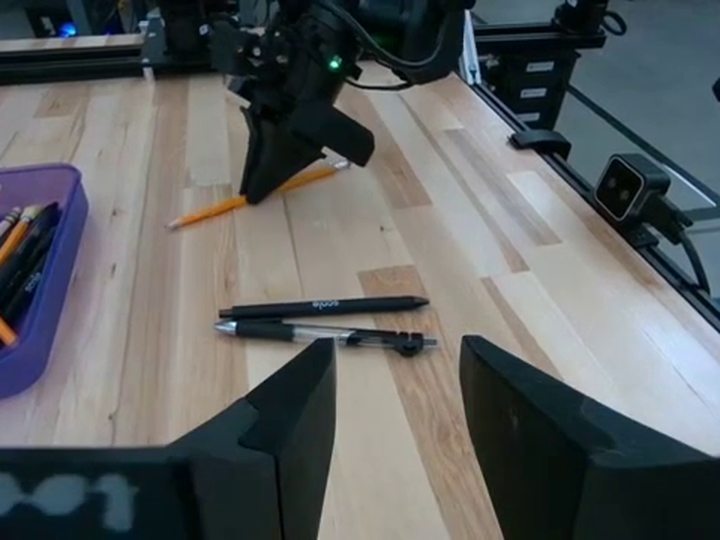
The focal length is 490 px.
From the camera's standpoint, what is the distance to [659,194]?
1.277ft

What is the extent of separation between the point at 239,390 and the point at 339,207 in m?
0.201

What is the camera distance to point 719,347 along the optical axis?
33.0cm

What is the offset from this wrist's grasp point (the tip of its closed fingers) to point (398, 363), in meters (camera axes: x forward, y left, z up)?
(0.202, -0.015, -0.040)

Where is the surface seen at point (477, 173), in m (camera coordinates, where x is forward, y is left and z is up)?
(0.488, -0.118, 0.097)

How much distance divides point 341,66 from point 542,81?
1.745 ft

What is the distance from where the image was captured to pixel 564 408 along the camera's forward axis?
0.072 metres

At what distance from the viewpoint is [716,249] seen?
67.16 inches

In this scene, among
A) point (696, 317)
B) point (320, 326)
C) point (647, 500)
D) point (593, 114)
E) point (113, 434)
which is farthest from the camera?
point (593, 114)

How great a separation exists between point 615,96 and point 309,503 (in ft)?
10.123

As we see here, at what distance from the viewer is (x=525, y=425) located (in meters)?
0.075

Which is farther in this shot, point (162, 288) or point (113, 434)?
point (162, 288)

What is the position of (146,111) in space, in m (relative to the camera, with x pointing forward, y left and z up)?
(0.572, 0.252, 0.187)

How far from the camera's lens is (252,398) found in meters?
0.075

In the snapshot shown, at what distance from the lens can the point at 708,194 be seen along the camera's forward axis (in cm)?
194.9

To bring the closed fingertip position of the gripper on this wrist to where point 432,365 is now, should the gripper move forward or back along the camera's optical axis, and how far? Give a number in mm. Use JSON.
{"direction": "forward", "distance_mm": 202}

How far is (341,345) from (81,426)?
158mm

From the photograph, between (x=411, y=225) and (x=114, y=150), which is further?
(x=114, y=150)

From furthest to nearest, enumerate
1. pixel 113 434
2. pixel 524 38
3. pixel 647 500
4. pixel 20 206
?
pixel 524 38
pixel 20 206
pixel 113 434
pixel 647 500

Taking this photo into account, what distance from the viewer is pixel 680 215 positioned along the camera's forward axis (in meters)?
0.378

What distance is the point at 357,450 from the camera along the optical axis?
26.6cm

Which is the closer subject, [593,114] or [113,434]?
[113,434]

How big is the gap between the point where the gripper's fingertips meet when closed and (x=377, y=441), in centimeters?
17.8

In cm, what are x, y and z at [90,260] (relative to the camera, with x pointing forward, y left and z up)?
(37.5, 20.9, 0.8)

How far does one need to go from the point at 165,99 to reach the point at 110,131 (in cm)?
9.2

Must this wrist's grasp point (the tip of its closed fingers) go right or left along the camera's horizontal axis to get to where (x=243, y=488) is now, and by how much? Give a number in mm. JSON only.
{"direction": "left", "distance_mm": 20}

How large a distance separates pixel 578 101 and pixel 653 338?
2656 millimetres
